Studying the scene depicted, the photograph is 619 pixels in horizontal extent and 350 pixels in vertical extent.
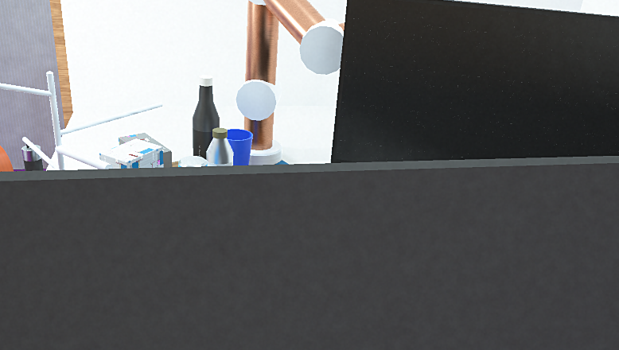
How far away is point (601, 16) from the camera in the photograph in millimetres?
899

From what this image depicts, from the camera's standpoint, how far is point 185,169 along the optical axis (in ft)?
1.672

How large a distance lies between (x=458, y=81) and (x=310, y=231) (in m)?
0.557

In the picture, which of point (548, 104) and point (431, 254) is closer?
point (431, 254)

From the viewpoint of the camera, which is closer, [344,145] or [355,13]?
[355,13]

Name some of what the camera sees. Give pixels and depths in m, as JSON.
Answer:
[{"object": "monitor", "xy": [483, 82], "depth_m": 0.977}]

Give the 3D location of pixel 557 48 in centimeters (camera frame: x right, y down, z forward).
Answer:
(42.5, -21.8, 93.1)

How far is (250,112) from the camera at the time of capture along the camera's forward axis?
4.153 feet

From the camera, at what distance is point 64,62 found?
2.220 m

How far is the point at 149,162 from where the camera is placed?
98.1cm

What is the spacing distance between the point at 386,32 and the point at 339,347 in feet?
1.910

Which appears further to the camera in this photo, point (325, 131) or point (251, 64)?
point (325, 131)

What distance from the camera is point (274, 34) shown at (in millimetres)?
1220

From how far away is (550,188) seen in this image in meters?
0.606

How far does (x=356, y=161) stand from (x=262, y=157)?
0.302 metres

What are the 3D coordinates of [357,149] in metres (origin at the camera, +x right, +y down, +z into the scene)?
(0.096, -0.050, 1.076)

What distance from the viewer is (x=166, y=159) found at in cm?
117.5

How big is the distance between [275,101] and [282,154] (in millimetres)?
162
